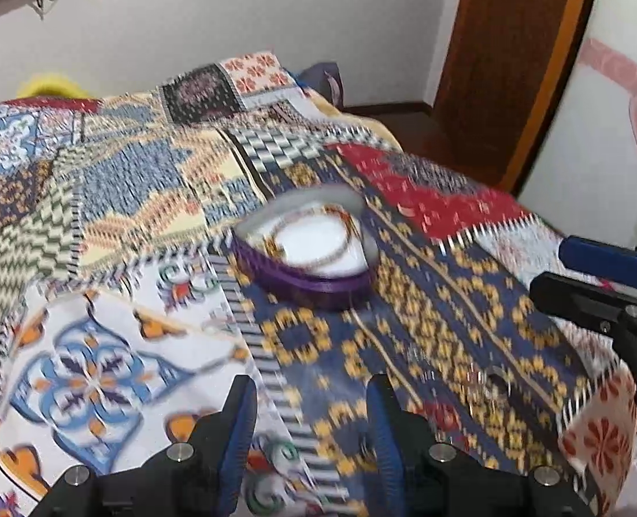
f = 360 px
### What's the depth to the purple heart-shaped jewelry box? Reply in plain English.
Measured from the camera, the purple heart-shaped jewelry box is 23.5 centimeters away.

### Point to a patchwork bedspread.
[92, 282]

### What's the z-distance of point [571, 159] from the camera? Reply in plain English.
The z-distance from the camera to point [571, 159] is 91.6 centimeters.

